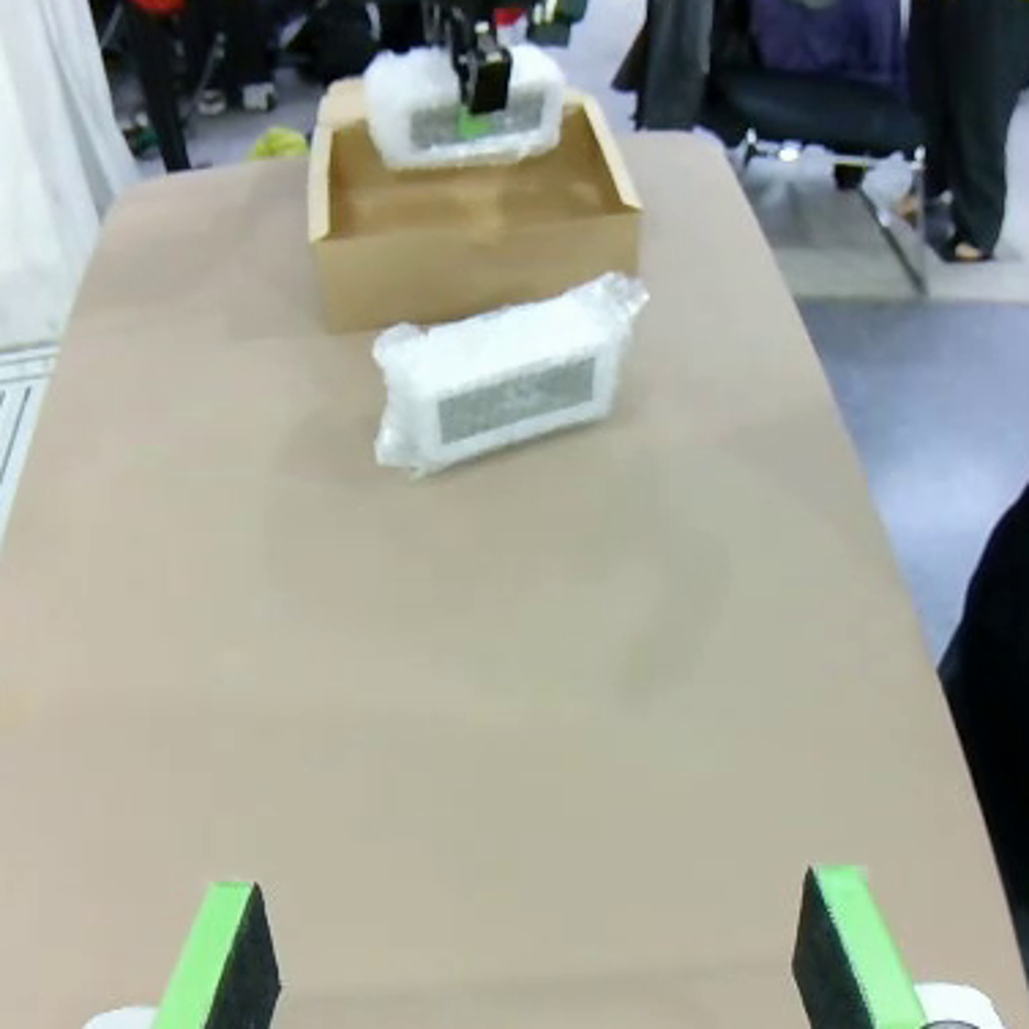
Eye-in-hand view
(1) Compared to 4 cm, is the roll wider? Yes or no?
Solution: Yes.
(2) What is the length of the roll at its widest or tallest, whichever is longer? Report lengths in cm.
Solution: Around 15.9 cm long.
(3) What distance is the roll from the camera at? Report lengths in cm.
Solution: It's about 60.4 cm away.
